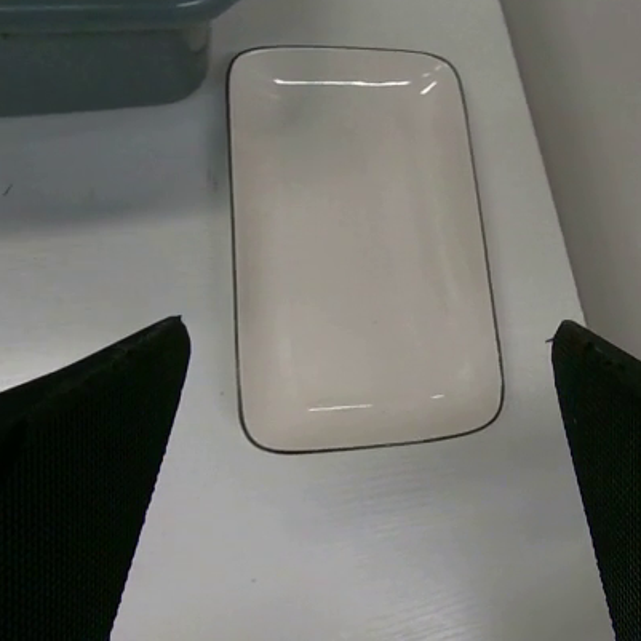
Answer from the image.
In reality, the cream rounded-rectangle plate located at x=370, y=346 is 6.5in wide.
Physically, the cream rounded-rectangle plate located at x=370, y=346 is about 10.5in in length.
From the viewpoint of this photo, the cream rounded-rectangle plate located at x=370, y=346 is 15.4in away.
